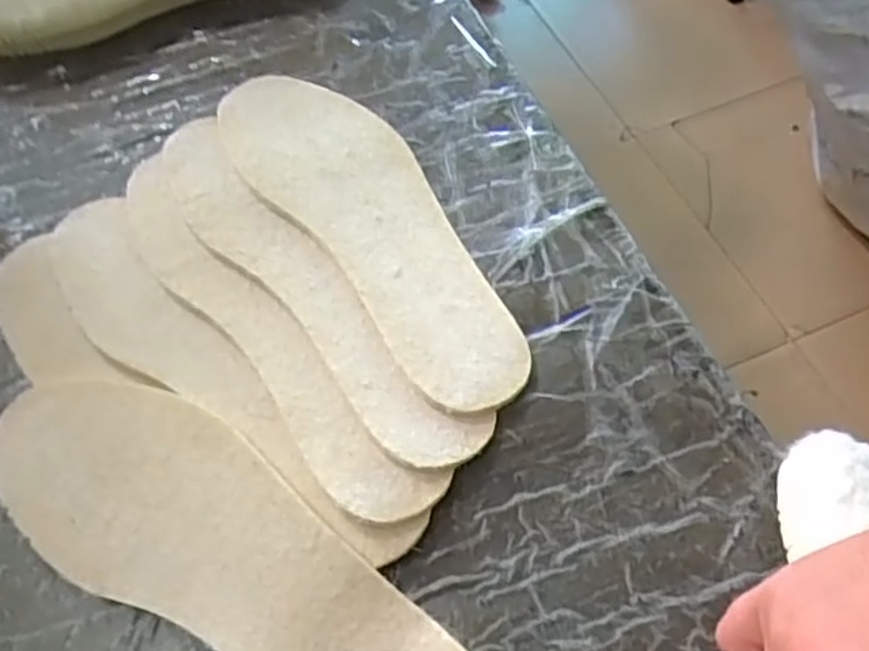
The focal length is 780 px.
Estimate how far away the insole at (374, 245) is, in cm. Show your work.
Edges: (253, 78), (517, 395)
Real span ≈ 23.7 cm
Span in the image = √((517 - 253)² + (395 - 78)²) = 413 px
Depth = focal length · real span / span in the image = 780 · 23.7 / 413 = 44.8 cm
